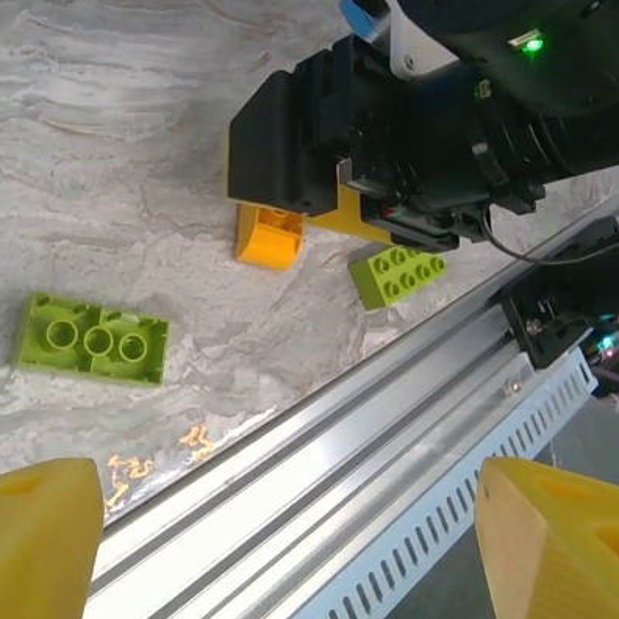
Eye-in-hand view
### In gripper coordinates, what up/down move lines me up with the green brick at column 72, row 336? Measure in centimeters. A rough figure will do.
7 cm down

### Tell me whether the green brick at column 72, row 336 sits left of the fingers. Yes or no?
Yes

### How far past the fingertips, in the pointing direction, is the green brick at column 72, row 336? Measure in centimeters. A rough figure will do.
16 cm

